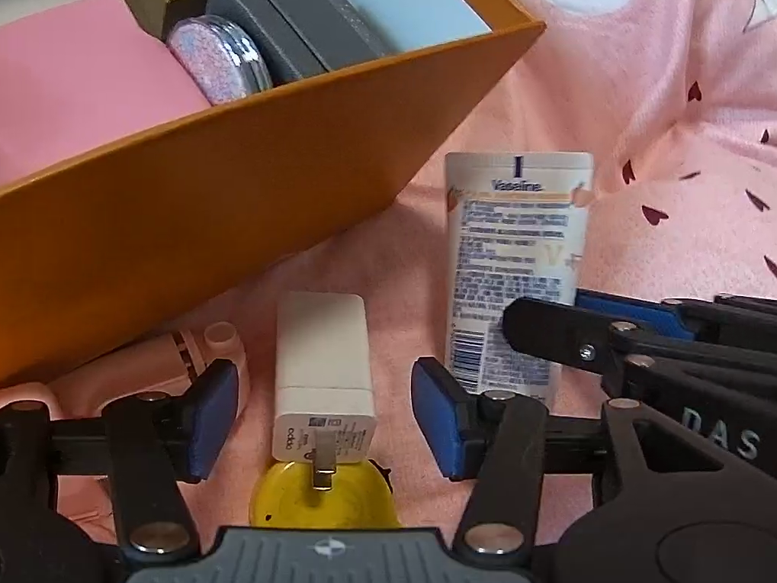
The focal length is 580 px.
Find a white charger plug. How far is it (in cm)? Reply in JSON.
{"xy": [324, 353], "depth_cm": 17.9}
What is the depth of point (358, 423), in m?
0.166
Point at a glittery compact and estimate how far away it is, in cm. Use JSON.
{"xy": [216, 63], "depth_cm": 17.7}
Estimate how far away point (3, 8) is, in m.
0.232
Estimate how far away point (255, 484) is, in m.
0.183
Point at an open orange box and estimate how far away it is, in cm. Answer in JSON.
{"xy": [174, 201], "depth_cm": 12.1}
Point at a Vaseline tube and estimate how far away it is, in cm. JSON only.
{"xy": [509, 246], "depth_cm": 18.9}
